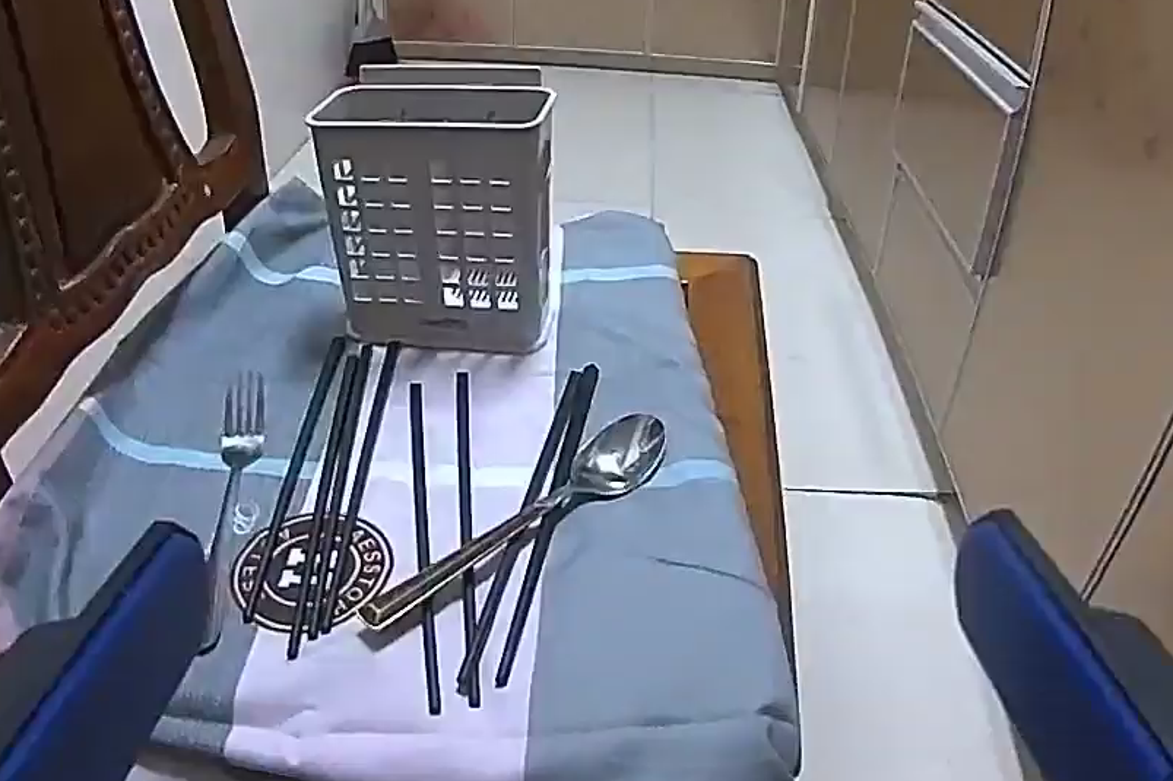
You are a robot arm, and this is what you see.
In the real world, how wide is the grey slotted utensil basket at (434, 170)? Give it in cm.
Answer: About 14.1cm, judging by the image.
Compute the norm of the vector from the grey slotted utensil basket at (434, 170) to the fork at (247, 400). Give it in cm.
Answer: About 18.6cm.
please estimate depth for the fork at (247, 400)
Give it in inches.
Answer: 20.9in or so.
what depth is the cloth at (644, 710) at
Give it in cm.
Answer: Roughly 33.8cm from the viewpoint.
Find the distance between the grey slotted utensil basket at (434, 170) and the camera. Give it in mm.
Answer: 526mm or so.
